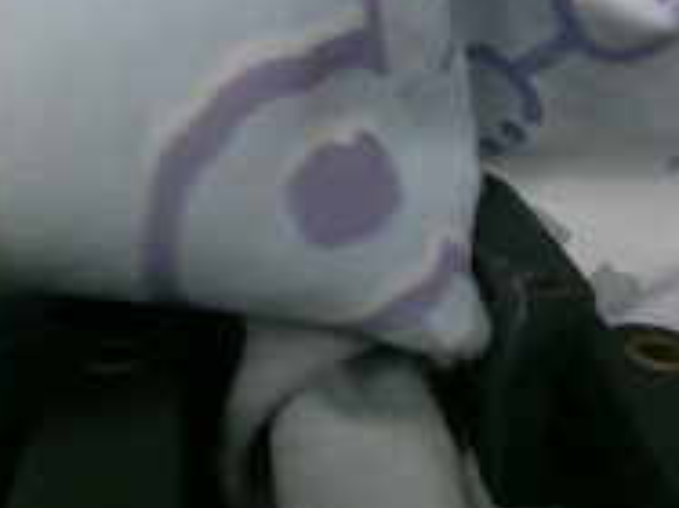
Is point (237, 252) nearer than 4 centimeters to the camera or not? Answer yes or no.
no
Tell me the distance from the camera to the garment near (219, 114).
6.6 centimeters from the camera.
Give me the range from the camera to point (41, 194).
6.0 centimeters, roughly.
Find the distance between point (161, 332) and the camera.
7.4 centimeters, roughly.
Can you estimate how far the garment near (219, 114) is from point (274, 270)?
Somewhere around 1.5 centimeters.
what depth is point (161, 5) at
It's roughly 6.4 centimeters from the lens.
